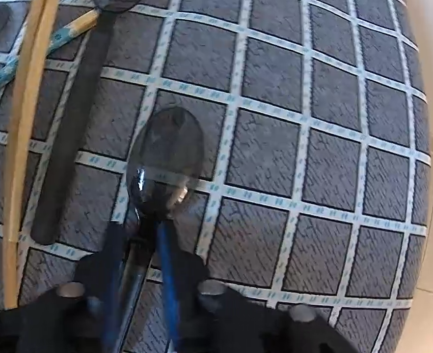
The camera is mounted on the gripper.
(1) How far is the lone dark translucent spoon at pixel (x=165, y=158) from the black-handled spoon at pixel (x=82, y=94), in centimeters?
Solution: Straight line: 4.9cm.
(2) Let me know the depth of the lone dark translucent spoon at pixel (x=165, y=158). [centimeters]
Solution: About 11.9cm.
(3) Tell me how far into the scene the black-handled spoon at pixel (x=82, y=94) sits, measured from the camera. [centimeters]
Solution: That's 12.1cm.
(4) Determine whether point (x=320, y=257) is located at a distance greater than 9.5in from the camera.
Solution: No
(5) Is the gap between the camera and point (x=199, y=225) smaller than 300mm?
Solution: Yes
